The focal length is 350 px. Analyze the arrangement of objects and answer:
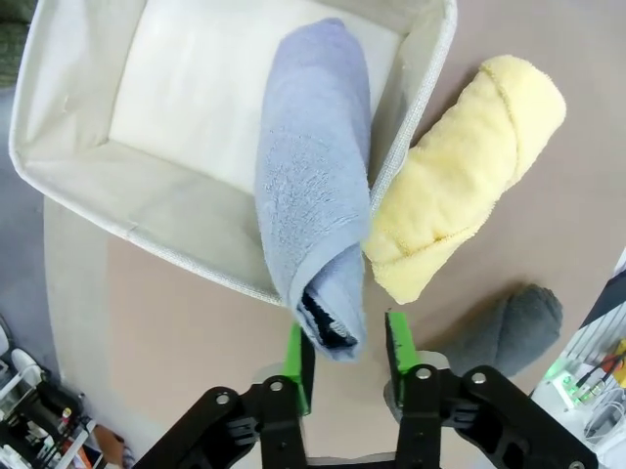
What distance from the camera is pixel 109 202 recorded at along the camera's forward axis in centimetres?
23.2

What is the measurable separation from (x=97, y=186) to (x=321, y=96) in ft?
0.606

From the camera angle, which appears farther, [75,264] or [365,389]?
[75,264]

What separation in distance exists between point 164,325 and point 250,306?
0.129 metres

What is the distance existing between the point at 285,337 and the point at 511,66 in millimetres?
356

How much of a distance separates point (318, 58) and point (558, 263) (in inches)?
12.90

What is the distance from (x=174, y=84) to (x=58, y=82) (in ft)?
0.382

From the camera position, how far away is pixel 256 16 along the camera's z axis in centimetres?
27.4

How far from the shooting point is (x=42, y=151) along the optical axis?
234mm

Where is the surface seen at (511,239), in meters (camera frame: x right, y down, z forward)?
(0.206, 0.002, 0.325)

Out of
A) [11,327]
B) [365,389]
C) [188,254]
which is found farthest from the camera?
[11,327]

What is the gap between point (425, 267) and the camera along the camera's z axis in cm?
26.1

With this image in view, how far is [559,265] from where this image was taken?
1.074ft

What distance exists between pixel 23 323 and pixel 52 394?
0.547m

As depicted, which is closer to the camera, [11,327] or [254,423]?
[254,423]

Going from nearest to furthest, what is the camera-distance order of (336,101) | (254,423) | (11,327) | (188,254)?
(254,423), (336,101), (188,254), (11,327)

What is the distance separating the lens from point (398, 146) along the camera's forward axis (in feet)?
0.577

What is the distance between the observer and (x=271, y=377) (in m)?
0.106

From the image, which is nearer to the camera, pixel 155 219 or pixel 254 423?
pixel 254 423

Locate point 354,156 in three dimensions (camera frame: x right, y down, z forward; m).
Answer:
(0.021, -0.040, 0.170)

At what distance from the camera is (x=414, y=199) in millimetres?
256

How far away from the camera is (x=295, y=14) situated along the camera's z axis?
26.9cm

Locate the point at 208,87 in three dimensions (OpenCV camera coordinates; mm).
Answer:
(-96, -142, 304)
